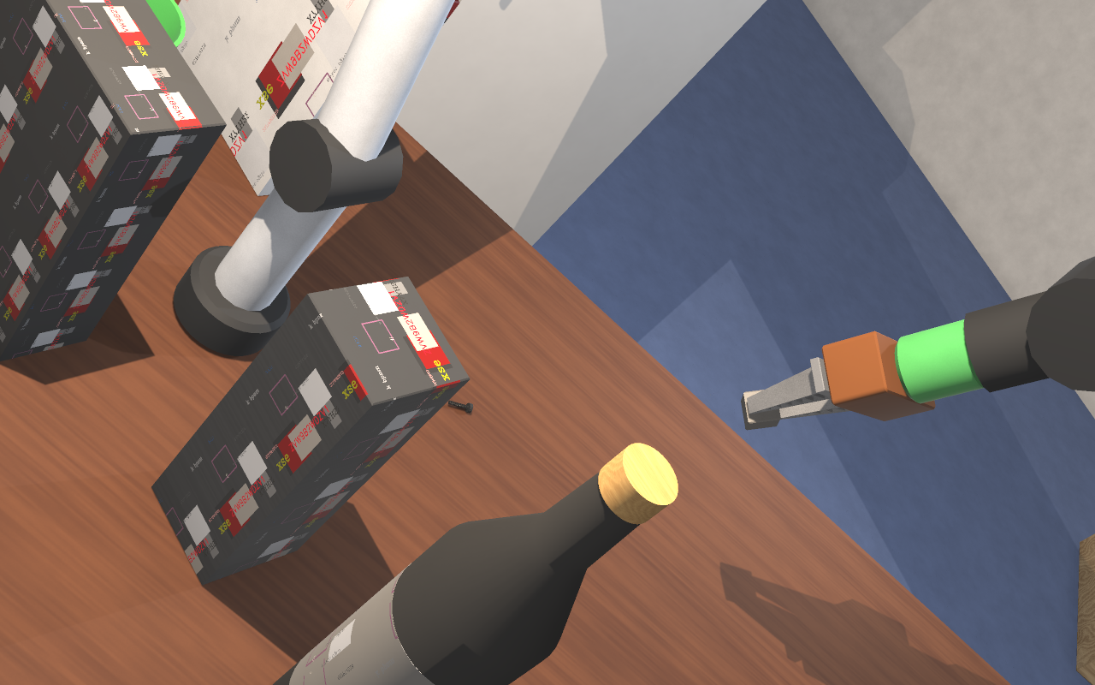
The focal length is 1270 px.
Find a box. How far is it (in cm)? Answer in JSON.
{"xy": [307, 425], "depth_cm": 64.4}
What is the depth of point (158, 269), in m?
0.845
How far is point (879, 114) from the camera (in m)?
3.858
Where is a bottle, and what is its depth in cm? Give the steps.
Position in the image: (491, 588)
Opposite edges: (440, 537), (544, 659)
Apparent size = √((544 − 440)² + (659 − 537)²) = 160 px
True size ≈ 7.4 cm
Depth = focal length × true size / apparent size = 1270 × 7.4 / 160 = 58.7 cm
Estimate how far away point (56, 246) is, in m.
0.670
